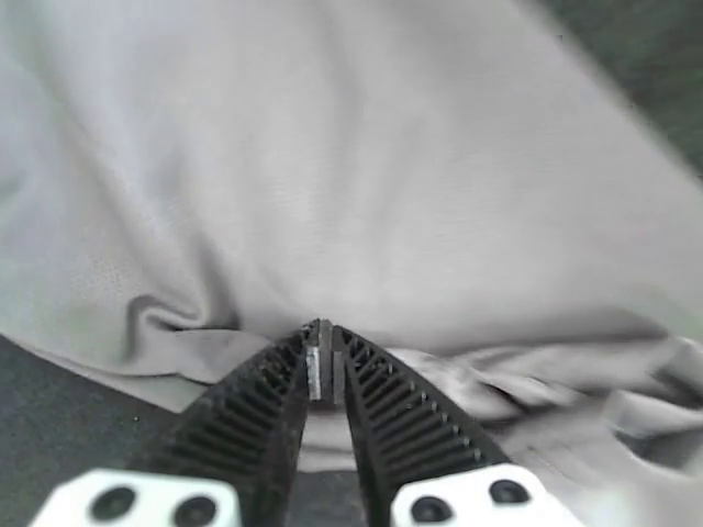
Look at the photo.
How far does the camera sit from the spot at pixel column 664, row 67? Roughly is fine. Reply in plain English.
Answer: I'd say 128 mm.
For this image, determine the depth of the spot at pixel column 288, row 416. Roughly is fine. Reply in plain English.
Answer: Close to 100 mm.
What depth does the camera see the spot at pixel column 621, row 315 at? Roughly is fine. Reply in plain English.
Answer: It's 142 mm away.
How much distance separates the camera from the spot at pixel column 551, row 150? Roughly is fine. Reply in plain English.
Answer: I'd estimate 128 mm.
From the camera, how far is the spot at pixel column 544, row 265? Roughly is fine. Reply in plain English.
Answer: 137 mm from the camera.
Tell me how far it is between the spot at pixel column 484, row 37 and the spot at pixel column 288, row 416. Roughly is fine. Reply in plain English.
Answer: Close to 97 mm.
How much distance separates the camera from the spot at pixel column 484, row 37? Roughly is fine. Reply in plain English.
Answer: Estimated at 119 mm.
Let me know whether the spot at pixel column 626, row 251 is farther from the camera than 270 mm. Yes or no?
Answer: No
